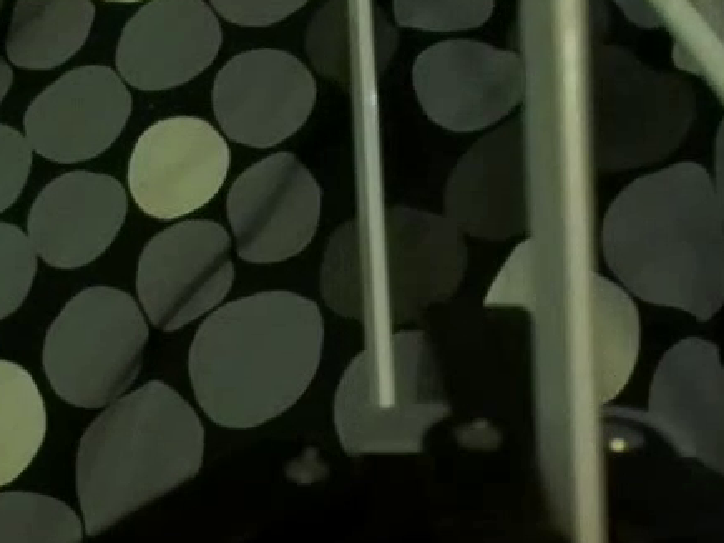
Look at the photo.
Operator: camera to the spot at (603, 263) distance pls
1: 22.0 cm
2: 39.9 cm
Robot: 2
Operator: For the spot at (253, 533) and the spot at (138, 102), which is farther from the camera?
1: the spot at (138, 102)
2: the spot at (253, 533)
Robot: 1
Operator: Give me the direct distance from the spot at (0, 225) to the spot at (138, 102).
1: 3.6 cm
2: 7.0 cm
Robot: 2
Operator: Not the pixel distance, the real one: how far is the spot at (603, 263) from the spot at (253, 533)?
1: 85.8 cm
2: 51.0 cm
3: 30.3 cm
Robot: 3
